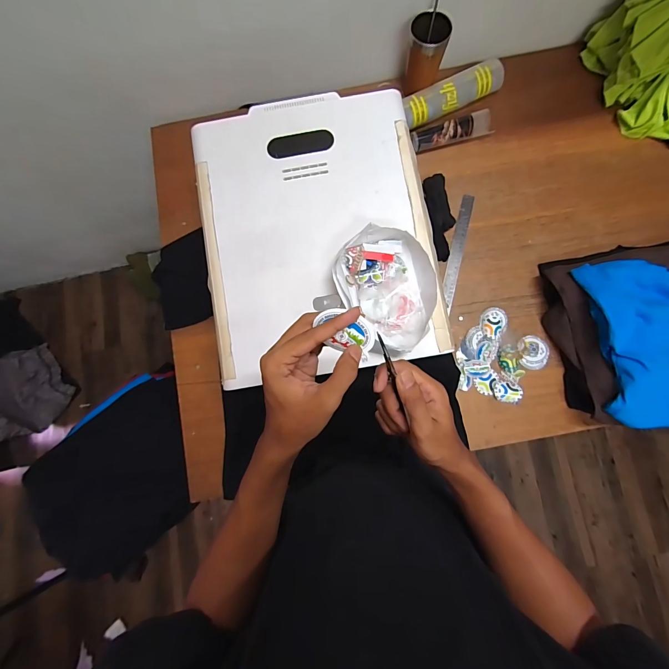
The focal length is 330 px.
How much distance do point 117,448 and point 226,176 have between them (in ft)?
2.74

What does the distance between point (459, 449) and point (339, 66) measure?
137.2 cm

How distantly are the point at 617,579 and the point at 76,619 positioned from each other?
7.381 ft

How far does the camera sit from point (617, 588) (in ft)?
4.54

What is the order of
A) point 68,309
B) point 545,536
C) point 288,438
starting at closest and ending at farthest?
point 288,438, point 545,536, point 68,309

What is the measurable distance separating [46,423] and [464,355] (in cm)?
180.1

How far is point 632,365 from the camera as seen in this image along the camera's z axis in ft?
1.97

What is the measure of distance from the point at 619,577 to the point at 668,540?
266mm

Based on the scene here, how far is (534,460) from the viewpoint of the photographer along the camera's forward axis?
1428mm

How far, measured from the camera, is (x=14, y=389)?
1.54m

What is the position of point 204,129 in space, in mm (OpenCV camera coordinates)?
(-240, -380, 611)

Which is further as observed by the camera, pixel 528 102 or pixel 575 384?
pixel 528 102

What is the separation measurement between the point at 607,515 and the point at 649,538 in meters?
0.20

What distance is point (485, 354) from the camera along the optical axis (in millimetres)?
710

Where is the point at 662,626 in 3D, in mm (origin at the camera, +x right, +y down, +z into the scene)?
(1399, 1243, 1405)

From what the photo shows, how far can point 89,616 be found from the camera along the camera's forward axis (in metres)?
1.36

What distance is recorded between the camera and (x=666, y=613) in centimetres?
140.3

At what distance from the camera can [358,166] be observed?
594mm

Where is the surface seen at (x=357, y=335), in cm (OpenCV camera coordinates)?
(2.1, 0.1, 30.8)

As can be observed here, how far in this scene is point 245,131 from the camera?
607mm

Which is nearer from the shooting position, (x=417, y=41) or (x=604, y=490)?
(x=417, y=41)

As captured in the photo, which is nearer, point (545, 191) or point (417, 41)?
point (417, 41)

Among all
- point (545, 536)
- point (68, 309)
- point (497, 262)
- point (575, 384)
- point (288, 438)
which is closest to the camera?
point (288, 438)
